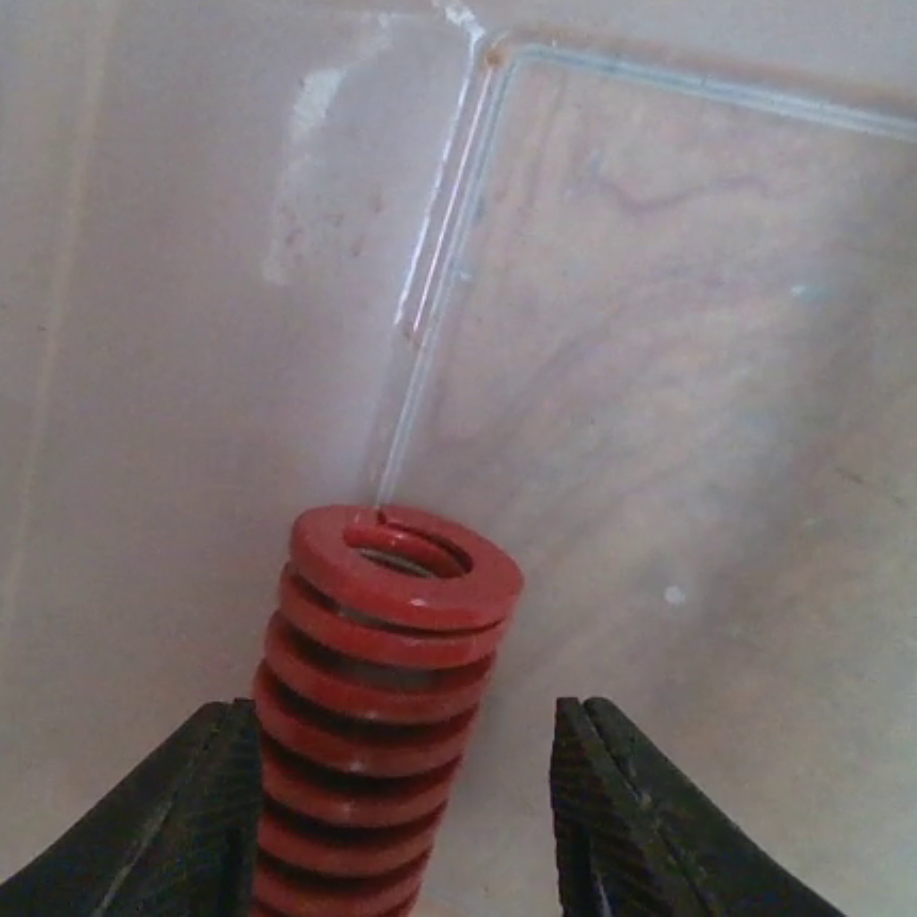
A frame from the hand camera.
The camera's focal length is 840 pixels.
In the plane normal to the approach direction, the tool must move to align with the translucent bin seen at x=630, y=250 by 1.1 inches to the right and 1.9 inches up.
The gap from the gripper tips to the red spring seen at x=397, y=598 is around 0.6 inches.
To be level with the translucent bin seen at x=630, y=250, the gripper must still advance 1.4 inches.
